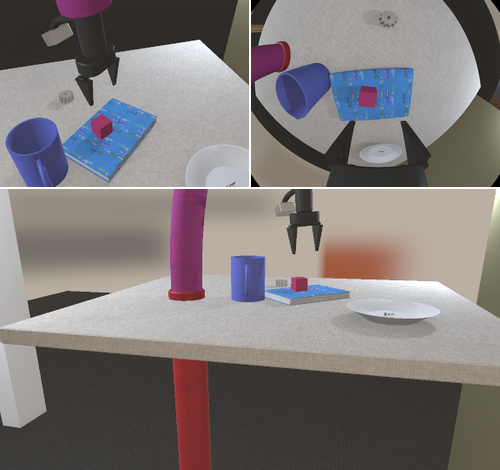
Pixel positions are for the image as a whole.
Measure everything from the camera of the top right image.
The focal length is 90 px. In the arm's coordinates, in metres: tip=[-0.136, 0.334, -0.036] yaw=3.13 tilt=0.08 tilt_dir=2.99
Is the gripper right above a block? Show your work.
Block: pixel (368, 96)
Spot straight below the gripper: (375, 100)
Offset right in the image: about -0.013 m
Offset up in the image: about 0.008 m
Image right, in the arm's axes = (cos(yaw), sin(yaw)) = (cos(3.13), sin(3.13)) = (-1.000, 0.012)
Image up, in the arm's axes = (-sin(yaw), cos(yaw)) = (-0.012, -1.000)
Move = offset right * image right + offset up * image up = -0.013 * (-1.000, 0.012) + 0.008 * (-0.012, -1.000) = (0.013, -0.008) m
Target = tip + move = (-0.136, 0.334) + (0.013, -0.008) = (-0.123, 0.326) m
Length of the move = sqrt(0.013^2 + (-0.008)^2) = 0.015 m
Lined up (within 0.02 m)? 0.015 < 0.02, so yes
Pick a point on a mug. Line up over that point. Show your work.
Mug: pixel (309, 85)
Spot straight below the gripper: (375, 100)
Offset right in the image: about -0.101 m
Offset up in the image: about 0.048 m
Image right, in the arm's axes = (cos(yaw), sin(yaw)) = (cos(3.13), sin(3.13)) = (-1.000, 0.012)
Image up, in the arm's axes = (-sin(yaw), cos(yaw)) = (-0.012, -1.000)
Move = offset right * image right + offset up * image up = -0.101 * (-1.000, 0.012) + 0.048 * (-0.012, -1.000) = (0.100, -0.049) m
Target = tip + move = (-0.136, 0.334) + (0.100, -0.049) = (-0.036, 0.285) m
Length of the move = sqrt(0.100^2 + (-0.049)^2) = 0.111 m
Lined up to begin with (within 0.02 m)? 0.111 >= 0.02, so no
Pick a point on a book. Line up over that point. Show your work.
Book: pixel (388, 90)
Spot straight below the gripper: (375, 100)
Offset right in the image: about 0.030 m
Offset up in the image: about 0.005 m
Image right, in the arm's axes = (cos(yaw), sin(yaw)) = (cos(3.13), sin(3.13)) = (-1.000, 0.012)
Image up, in the arm's axes = (-sin(yaw), cos(yaw)) = (-0.012, -1.000)
Move = offset right * image right + offset up * image up = 0.030 * (-1.000, 0.012) + 0.005 * (-0.012, -1.000) = (-0.030, -0.005) m
Target = tip + move = (-0.136, 0.334) + (-0.030, -0.005) = (-0.166, 0.329) m
Length of the move = sqrt((-0.030)^2 + (-0.005)^2) = 0.030 m
Lined up to begin with (within 0.02 m)? 0.030 >= 0.02, so no
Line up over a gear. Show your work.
Gear: pixel (386, 20)
Spot straight below the gripper: (375, 100)
Offset right in the image: about 0.026 m
Offset up in the image: about 0.151 m
Image right, in the arm's axes = (cos(yaw), sin(yaw)) = (cos(3.13), sin(3.13)) = (-1.000, 0.012)
Image up, in the arm's axes = (-sin(yaw), cos(yaw)) = (-0.012, -1.000)
Move = offset right * image right + offset up * image up = 0.026 * (-1.000, 0.012) + 0.151 * (-0.012, -1.000) = (-0.028, -0.151) m
Target = tip + move = (-0.136, 0.334) + (-0.028, -0.151) = (-0.164, 0.183) m
Length of the move = sqrt((-0.028)^2 + (-0.151)^2) = 0.154 m
Lined up to begin with (within 0.02 m)? 0.154 >= 0.02, so no
